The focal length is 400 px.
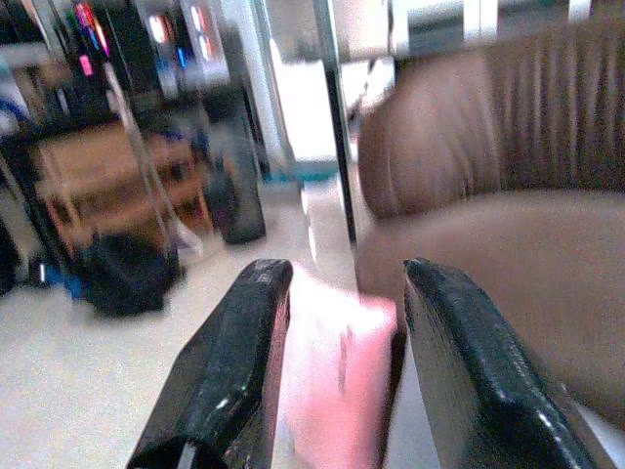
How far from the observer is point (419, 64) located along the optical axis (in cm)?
88.8

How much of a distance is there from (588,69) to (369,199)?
499mm

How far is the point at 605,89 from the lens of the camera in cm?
76.2

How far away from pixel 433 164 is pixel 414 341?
0.79 metres

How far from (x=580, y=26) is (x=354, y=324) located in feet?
2.49

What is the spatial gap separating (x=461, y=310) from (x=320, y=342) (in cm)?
62.7

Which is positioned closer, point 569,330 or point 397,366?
point 569,330

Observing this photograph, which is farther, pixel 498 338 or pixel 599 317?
pixel 599 317

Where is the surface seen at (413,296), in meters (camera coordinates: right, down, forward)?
(0.023, 0.014, 0.096)

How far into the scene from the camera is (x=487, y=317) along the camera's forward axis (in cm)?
6.9

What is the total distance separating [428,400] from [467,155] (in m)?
0.85

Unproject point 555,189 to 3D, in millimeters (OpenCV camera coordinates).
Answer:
(504, -101, 838)

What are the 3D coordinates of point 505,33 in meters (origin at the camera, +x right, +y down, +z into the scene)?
(0.416, -0.451, 0.873)

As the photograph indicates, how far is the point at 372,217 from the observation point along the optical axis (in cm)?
88.2

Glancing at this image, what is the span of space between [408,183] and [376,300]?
273mm

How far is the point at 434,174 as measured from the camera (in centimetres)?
83.7

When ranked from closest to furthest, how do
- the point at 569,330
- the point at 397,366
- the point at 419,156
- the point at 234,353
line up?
the point at 234,353 < the point at 569,330 < the point at 397,366 < the point at 419,156

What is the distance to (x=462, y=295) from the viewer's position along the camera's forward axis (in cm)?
7.5

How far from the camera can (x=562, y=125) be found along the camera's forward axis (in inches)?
31.49

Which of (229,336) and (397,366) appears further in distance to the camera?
(397,366)

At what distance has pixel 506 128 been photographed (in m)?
0.84

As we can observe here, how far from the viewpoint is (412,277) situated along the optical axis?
0.10 meters

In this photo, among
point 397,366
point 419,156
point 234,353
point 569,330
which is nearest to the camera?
point 234,353
